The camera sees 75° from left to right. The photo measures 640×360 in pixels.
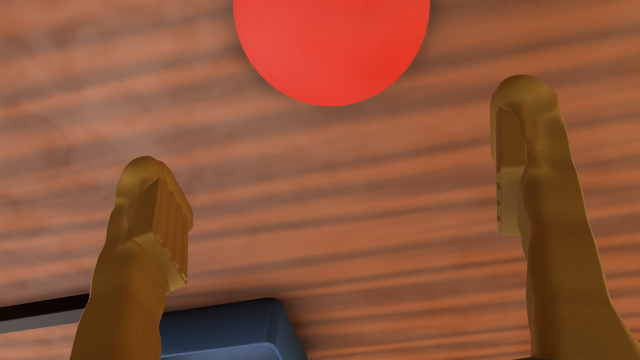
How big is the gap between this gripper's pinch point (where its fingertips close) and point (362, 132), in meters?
0.105

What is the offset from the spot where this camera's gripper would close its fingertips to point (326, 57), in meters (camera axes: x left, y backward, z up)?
(-0.001, -0.060, 0.050)

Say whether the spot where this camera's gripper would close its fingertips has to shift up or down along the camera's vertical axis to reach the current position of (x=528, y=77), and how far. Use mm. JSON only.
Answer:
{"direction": "up", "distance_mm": 19}

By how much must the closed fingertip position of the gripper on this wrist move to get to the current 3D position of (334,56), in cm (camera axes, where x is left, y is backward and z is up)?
(-0.5, -6.0, 5.0)

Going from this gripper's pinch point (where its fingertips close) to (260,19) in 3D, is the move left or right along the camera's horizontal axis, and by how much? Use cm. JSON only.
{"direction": "left", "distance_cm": 2.9}

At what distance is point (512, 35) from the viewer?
20.3 cm

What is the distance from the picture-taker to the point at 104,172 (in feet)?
0.846

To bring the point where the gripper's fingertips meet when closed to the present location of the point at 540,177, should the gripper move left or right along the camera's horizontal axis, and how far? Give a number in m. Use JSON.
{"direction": "right", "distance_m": 0.044}

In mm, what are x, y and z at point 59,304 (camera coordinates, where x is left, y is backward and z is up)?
(202, -321, -97)

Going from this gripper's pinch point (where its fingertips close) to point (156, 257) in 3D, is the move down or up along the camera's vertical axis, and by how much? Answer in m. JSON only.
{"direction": "down", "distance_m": 0.029}

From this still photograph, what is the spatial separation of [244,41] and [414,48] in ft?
0.266

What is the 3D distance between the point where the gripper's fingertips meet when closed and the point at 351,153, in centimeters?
11.1

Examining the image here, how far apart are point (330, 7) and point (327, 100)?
0.046m

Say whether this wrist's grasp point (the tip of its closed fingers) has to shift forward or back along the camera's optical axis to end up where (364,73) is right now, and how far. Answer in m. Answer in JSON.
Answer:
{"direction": "forward", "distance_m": 0.066}

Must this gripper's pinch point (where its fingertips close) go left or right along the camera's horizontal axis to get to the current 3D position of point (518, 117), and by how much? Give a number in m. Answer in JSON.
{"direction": "right", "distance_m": 0.048}

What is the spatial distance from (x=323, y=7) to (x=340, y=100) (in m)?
0.047

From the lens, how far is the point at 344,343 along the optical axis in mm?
354

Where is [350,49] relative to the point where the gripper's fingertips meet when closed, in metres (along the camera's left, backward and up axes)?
(-0.012, -0.058, 0.053)

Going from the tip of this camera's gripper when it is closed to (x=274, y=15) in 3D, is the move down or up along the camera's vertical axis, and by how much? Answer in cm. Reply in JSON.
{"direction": "up", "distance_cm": 6.6}

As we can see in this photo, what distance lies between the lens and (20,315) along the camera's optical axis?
12.69 inches
